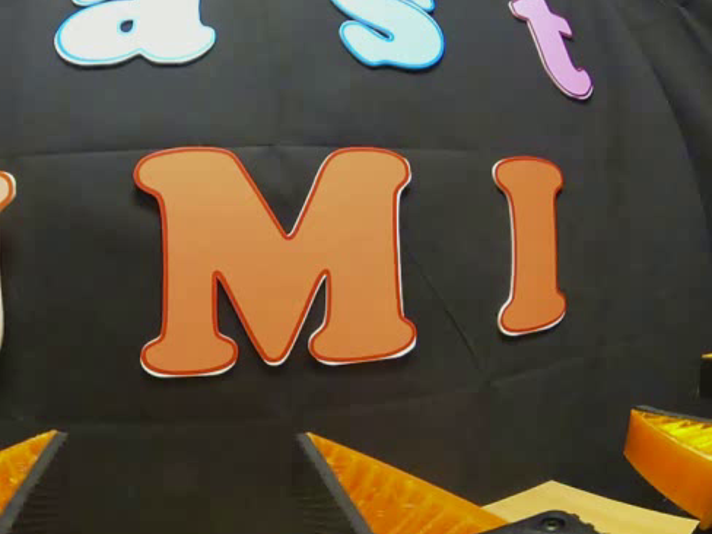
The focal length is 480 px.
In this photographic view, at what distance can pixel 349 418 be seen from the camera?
0.649 metres

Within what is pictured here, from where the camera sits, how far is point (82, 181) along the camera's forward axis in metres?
0.498

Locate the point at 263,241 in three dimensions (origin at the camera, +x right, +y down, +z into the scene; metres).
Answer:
(-0.117, -0.037, 0.584)

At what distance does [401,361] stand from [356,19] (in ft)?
1.983

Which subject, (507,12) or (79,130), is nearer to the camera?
(79,130)

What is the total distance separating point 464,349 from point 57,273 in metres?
0.600

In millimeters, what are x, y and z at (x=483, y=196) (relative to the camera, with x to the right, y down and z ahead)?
(210, -121, 725)

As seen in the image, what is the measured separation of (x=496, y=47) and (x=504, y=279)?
471 millimetres

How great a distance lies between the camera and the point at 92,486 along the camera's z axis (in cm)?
50.4

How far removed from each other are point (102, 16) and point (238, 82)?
238mm

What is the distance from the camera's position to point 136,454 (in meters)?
0.529

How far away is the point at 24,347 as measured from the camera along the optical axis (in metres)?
0.467

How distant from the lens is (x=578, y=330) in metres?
0.794

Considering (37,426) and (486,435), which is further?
(486,435)

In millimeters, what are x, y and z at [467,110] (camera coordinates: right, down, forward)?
(204, -284, 732)

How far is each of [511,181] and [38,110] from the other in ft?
2.338

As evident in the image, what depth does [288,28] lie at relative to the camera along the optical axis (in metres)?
0.624

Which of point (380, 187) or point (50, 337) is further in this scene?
point (380, 187)

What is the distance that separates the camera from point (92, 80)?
20.00 inches

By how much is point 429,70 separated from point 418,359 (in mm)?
510

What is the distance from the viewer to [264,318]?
58.6 cm
